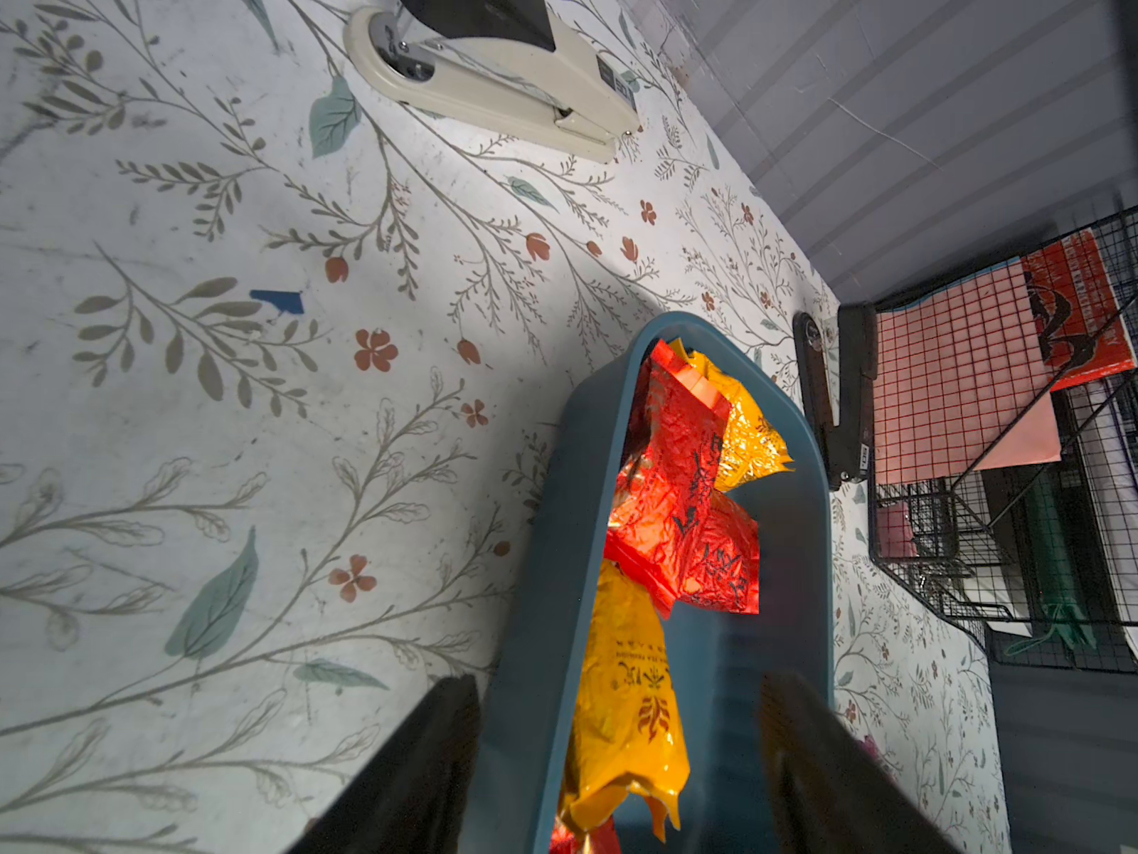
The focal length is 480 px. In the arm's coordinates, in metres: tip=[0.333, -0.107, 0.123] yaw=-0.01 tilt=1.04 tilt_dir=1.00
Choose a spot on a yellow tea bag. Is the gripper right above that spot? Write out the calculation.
Yellow tea bag: pixel (624, 754)
Going straight down, the gripper lands at: (413, 661)
Offset right in the image ≈ 0.046 m
Offset up in the image ≈ -0.024 m
Image right, in the arm's axes = (cos(yaw), sin(yaw)) = (cos(-0.01), sin(-0.01)) = (1.000, -0.010)
Image up, in the arm's axes = (-sin(yaw), cos(yaw)) = (0.010, 1.000)
Move = offset right · image right + offset up · image up = 0.046 · (1.000, -0.010) + (-0.024) · (0.010, 1.000) = (0.046, -0.024) m
Goal = tip + move = (0.333, -0.107) + (0.046, -0.024) = (0.379, -0.131) m
Length of the move = √(0.046² + (-0.024)²) = 0.052 m
Lined up (within 0.02 m)? 0.052 ≥ 0.02, so no
